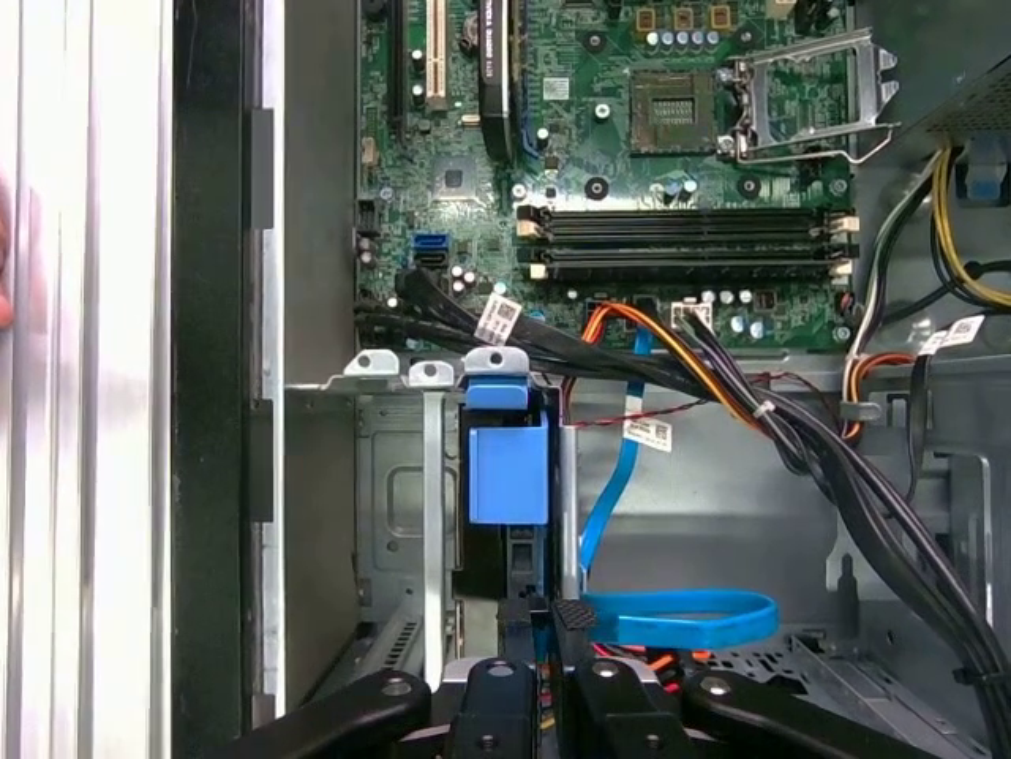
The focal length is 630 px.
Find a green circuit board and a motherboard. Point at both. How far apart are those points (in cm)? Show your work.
Green circuit board: pixel (588, 62), depth ≈ 31.6 cm
Motherboard: pixel (559, 165), depth ≈ 31.5 cm
Gap in the image plane ≈ 5.5 cm
Depth gap = 31.6 − 31.5 = 0.1 cm
Total distance = √(gap in the image plane² + depth gap²) = √(5.5² + 0.1²) = 5.5 cm
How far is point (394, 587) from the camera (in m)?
0.325
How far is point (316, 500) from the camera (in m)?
0.257
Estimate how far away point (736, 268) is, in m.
0.290
